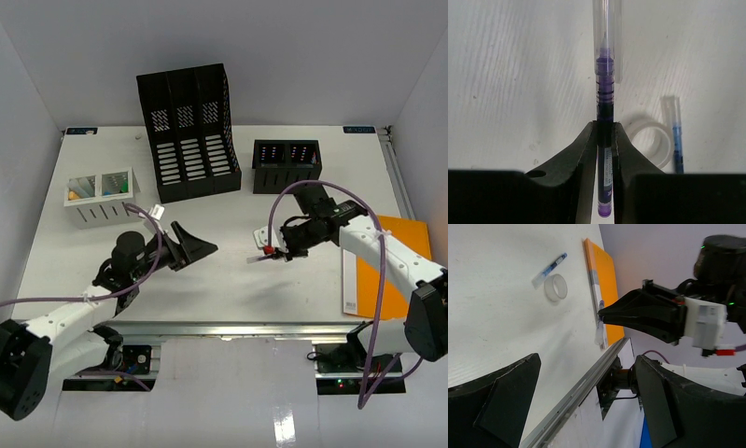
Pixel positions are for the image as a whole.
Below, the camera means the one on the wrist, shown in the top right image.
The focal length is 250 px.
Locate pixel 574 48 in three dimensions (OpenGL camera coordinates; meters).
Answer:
(-0.020, 0.059, -0.230)

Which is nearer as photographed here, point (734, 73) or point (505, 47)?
point (505, 47)

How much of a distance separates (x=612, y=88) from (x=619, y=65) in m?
0.11

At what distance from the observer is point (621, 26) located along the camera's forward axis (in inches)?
9.06

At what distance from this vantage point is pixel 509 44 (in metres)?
0.22

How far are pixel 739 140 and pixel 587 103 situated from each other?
0.18m

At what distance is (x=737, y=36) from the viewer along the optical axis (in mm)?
248

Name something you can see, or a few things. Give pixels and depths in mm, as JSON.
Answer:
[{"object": "purple pen", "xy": [605, 92], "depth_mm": 131}]

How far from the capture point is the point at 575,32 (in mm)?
227

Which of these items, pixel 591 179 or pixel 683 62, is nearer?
pixel 591 179

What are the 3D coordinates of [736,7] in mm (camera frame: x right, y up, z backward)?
(143, 107, -241)

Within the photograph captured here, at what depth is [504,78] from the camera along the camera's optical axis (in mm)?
228

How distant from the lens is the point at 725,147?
0.900 ft

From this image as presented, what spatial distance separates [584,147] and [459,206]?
7.3 cm

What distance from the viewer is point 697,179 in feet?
0.11

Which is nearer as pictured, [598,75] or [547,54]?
[598,75]

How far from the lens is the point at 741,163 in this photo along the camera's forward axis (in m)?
0.28

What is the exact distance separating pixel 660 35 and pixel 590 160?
17.2 cm
